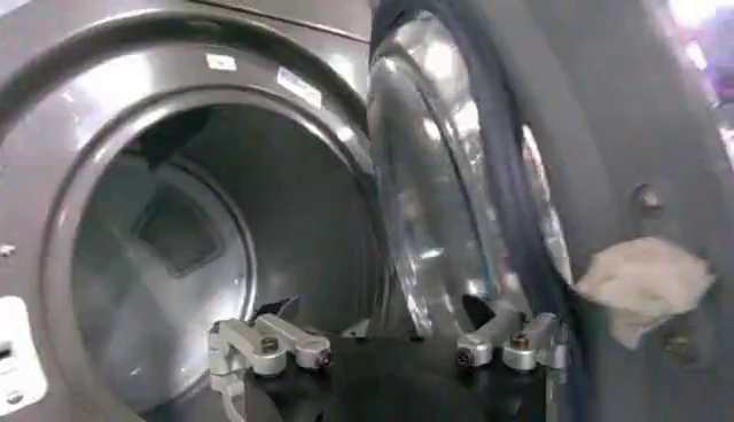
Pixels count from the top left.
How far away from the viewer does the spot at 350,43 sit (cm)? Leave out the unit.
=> 58.9
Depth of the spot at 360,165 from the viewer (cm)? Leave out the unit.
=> 59.7
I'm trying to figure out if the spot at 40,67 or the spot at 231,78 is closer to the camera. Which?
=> spot at 40,67
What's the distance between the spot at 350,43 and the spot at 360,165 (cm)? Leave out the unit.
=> 19.2
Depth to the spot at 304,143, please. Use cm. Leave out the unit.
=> 56.9
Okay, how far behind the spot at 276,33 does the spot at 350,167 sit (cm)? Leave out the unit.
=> 11.2
